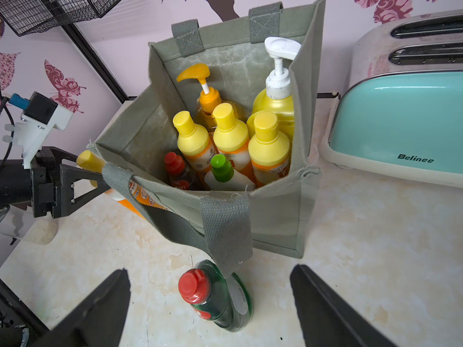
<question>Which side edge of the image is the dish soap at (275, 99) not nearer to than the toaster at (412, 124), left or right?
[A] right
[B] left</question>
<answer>[A] right</answer>
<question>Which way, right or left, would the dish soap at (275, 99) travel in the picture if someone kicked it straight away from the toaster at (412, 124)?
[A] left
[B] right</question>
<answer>[A] left</answer>
